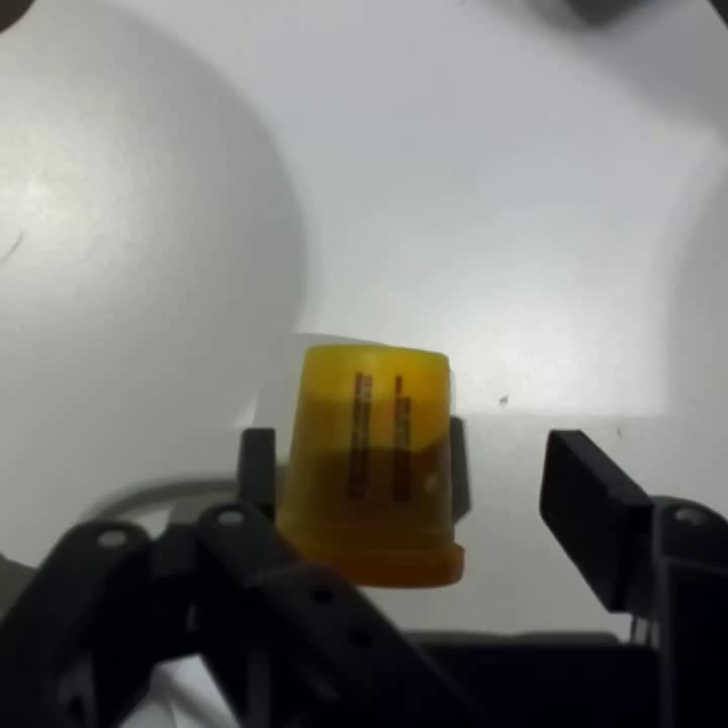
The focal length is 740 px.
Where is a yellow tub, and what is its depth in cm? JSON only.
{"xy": [372, 456], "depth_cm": 16.8}
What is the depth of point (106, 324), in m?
0.210
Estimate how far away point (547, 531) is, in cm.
21.9
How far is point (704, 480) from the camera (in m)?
0.219
